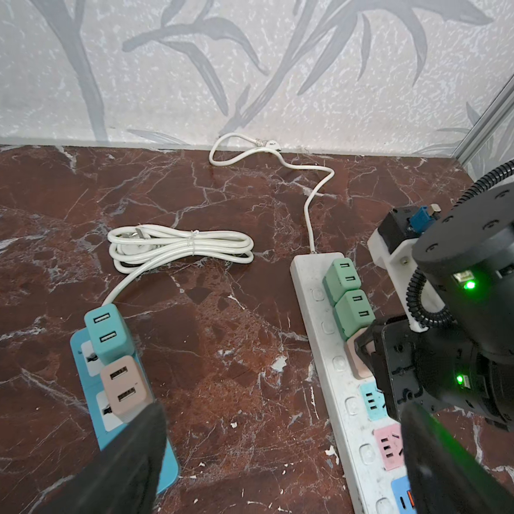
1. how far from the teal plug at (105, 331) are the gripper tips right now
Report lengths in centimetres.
roughly 22.0 cm
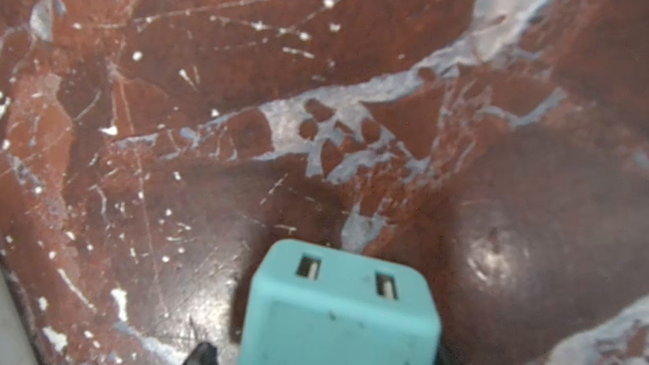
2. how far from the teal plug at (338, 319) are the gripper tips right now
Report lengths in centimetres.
roughly 3.2 cm
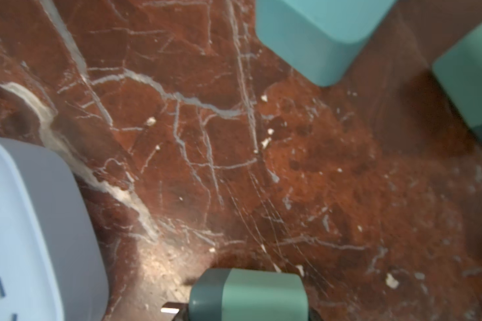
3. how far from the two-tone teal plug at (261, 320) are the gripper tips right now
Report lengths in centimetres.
roughly 1.5 cm
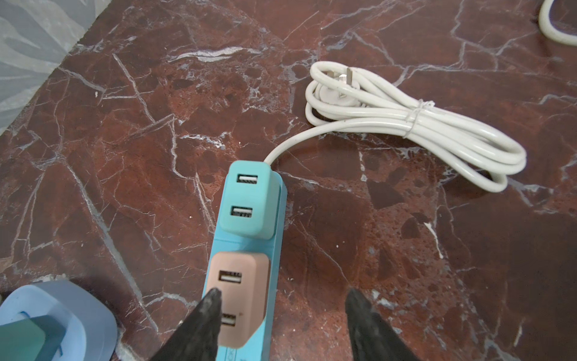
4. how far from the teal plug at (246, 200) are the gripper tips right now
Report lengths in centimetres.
roughly 4.9 cm
